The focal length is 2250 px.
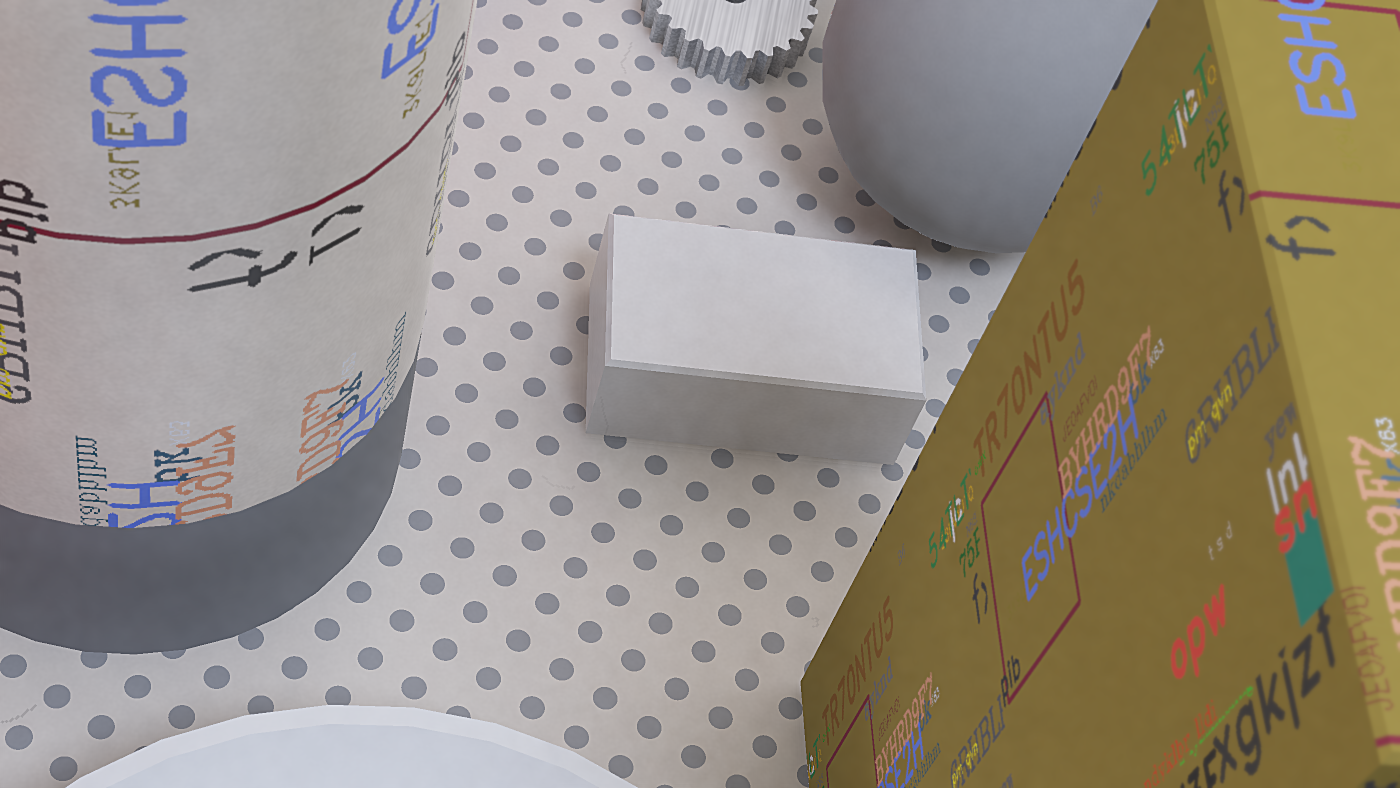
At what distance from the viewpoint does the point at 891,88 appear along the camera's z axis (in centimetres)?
38.8

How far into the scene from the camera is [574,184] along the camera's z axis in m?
0.420

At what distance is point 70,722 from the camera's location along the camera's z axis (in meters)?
0.343

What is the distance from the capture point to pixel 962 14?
1.248 ft

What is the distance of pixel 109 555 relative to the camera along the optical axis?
0.325 meters

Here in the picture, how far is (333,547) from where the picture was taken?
1.167 feet

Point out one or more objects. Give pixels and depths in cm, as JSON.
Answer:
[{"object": "block", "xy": [753, 341], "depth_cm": 38.0}]

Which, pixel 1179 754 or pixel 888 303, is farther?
pixel 888 303

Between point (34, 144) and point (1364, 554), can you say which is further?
point (34, 144)

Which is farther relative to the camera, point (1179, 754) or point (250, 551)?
point (250, 551)

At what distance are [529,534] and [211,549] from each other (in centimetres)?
6.4

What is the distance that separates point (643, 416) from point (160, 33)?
0.532 ft

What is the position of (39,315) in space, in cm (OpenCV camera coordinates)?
(-8.1, -1.0, 27.6)

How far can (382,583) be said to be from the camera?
36.7 centimetres

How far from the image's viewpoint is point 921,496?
31.0 cm

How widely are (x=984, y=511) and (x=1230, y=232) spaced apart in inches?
2.97

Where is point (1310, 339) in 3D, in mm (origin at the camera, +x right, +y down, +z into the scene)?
(55, -5, 203)

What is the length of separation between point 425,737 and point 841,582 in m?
0.088
